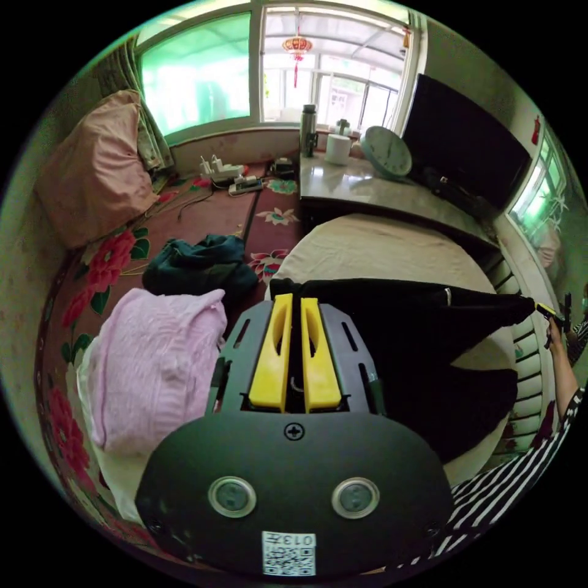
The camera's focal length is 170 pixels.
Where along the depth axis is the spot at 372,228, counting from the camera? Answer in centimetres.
About 66.4 cm.
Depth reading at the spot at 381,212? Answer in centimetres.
It's roughly 68.9 cm from the lens.
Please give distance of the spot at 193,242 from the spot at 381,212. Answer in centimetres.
roughly 88.1 cm
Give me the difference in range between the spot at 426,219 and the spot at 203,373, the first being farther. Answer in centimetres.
Approximately 46.7 cm.
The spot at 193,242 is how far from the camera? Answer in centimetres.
Somewhere near 69.1 cm.
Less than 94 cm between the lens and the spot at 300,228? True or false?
True.
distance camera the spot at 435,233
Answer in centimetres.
Close to 71.1 cm.
